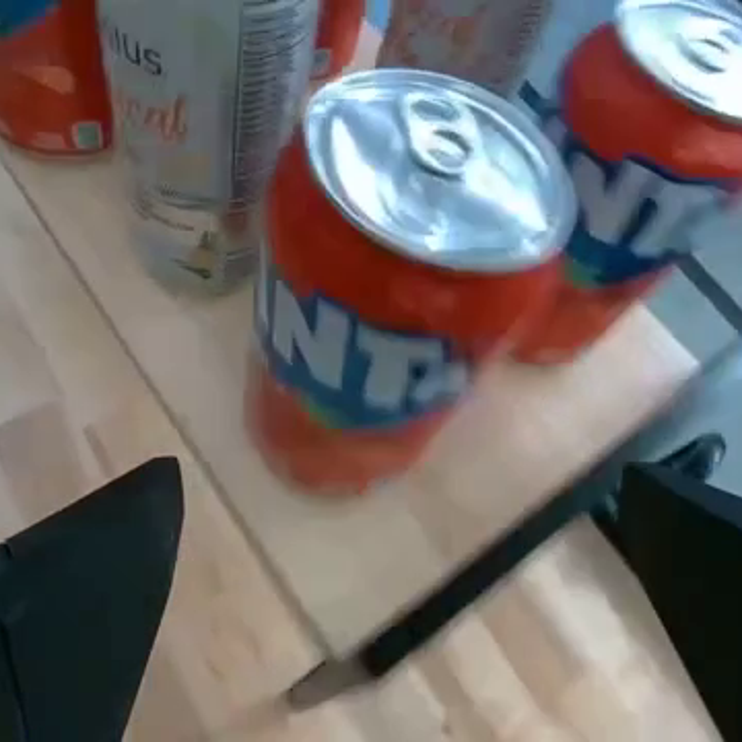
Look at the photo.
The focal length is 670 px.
Input: Poking the carried can at pixel (421,198) so it drifts away from the red Fanta can at pixel (27,40): right or left side, as the camera sees it?
a. right b. left
Output: b.
Input: Reading the image line by line, starting at the top like a page of text, which of the red Fanta can at pixel (27,40) or the carried can at pixel (421,198) comes earlier?
a. the carried can b. the red Fanta can
Output: b.
Input: Is a small rightward camera yaw a good way to centre the silver can at pixel (207,58)?
a. yes b. no
Output: b.
Input: If I put my fingers on the left side of the red Fanta can at pixel (27,40), from the camera's view, are they between the red Fanta can at pixel (27,40) and the silver can at pixel (207,58)?
a. no b. yes
Output: a.
